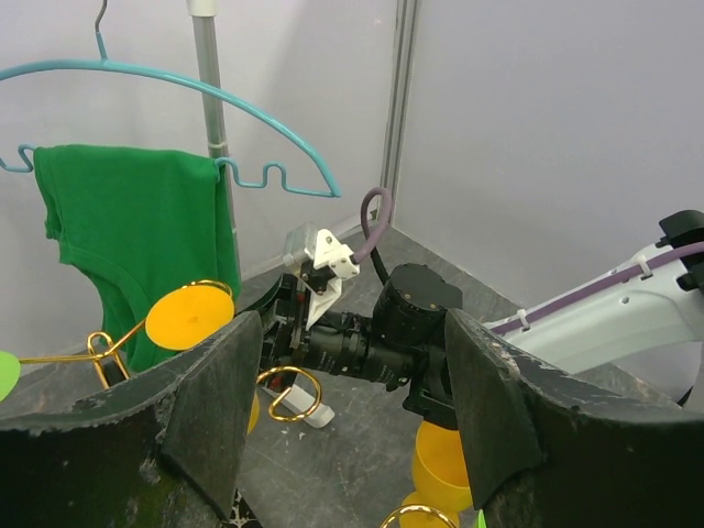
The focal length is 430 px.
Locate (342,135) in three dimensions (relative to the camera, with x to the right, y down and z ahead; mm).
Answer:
(-34, -264, 891)

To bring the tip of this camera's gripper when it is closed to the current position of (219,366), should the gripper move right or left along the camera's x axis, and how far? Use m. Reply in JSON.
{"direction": "left", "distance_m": 0.031}

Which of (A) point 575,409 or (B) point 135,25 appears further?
(B) point 135,25

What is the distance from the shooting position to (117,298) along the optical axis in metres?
0.495

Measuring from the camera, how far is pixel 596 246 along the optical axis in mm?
749

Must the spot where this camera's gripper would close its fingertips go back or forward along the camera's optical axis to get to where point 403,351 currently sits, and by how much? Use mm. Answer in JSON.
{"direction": "forward", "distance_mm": 235}

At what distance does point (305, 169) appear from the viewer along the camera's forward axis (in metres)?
0.863

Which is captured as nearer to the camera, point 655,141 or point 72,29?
point 72,29

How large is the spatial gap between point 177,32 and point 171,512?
0.649 meters

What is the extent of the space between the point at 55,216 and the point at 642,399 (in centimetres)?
85.8

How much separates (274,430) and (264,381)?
25.0cm

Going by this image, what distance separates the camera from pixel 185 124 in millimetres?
647

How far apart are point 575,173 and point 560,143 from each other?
57mm

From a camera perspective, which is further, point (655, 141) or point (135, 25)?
point (655, 141)

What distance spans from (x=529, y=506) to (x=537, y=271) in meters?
0.842

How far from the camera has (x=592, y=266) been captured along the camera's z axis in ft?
2.518

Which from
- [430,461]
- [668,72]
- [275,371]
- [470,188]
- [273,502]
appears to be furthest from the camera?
[470,188]

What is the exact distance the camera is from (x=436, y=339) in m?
0.375

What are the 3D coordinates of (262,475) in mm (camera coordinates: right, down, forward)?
(-126, 278, 557)

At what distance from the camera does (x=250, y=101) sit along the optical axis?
2.299ft

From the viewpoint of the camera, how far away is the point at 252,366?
0.437ft

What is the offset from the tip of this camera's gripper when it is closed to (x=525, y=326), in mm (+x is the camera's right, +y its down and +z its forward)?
(143, 34, 212)

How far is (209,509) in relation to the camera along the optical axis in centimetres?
9.5

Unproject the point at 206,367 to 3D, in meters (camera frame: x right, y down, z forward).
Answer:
(-0.034, 0.023, 0.095)

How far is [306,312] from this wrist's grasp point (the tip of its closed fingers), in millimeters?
209

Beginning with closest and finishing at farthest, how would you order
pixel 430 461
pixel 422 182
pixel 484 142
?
pixel 430 461 < pixel 484 142 < pixel 422 182

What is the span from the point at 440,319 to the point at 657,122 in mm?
518
